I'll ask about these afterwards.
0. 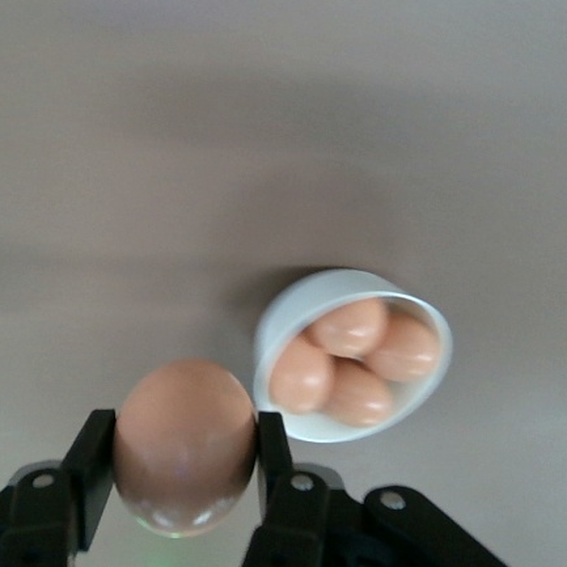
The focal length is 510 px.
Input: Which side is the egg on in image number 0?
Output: left
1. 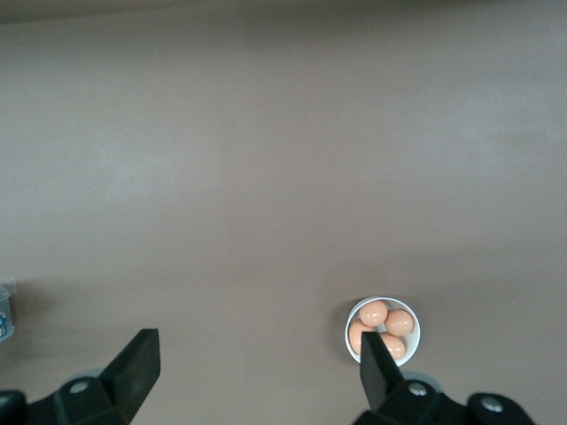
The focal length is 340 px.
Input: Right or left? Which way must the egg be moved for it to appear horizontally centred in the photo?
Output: left
